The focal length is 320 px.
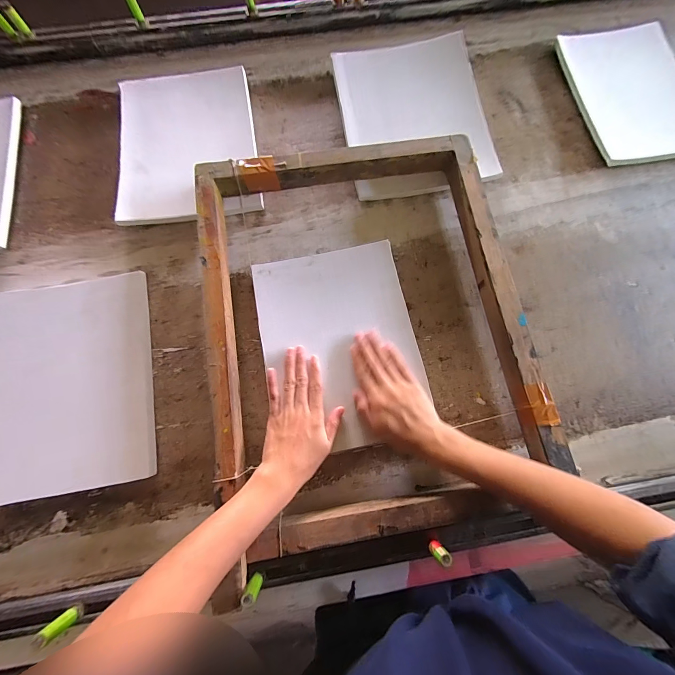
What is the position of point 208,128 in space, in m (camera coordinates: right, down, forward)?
(-0.209, -0.338, 0.514)

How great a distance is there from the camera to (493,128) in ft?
1.75

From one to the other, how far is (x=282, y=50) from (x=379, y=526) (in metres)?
0.78

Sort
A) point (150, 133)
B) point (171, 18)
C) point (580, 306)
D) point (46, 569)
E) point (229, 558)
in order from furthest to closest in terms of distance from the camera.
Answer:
point (171, 18) → point (150, 133) → point (580, 306) → point (46, 569) → point (229, 558)

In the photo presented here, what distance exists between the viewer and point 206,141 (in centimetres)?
50.9

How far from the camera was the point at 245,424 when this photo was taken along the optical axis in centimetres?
40.6

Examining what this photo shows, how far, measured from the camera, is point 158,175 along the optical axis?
0.48 metres

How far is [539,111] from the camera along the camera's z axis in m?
0.54

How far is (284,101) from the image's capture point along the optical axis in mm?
552

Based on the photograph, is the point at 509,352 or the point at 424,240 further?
the point at 424,240

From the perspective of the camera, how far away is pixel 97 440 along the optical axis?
15.54 inches

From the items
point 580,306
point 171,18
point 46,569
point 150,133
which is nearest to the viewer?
point 46,569

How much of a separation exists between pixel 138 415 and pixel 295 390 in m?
0.20

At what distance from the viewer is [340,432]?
40.2 centimetres

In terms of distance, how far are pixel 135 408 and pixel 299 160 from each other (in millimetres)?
404

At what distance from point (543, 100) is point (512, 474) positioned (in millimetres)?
615

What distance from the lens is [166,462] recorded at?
0.40m

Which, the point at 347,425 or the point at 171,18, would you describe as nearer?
the point at 347,425

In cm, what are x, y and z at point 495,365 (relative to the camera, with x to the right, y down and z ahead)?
(21.6, 3.9, 43.3)

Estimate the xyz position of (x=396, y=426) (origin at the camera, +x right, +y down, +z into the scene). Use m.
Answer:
(0.070, 0.104, 0.371)

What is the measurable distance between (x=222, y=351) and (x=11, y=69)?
2.225ft

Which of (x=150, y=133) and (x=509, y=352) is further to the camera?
(x=150, y=133)

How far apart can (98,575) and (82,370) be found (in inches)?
9.47
